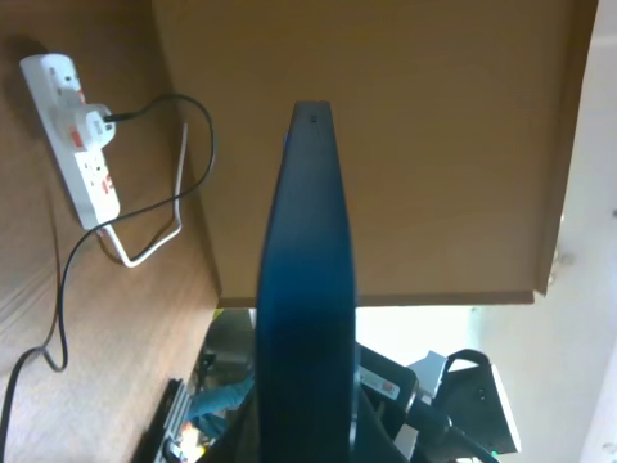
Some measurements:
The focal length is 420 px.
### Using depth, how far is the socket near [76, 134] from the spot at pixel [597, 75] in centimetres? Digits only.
267.3

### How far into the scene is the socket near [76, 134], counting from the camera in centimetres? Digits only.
46.2

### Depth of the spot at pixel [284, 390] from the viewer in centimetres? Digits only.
6.4

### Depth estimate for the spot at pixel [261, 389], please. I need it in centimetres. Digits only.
6.4

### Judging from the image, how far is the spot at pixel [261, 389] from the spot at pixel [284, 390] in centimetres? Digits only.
0.4

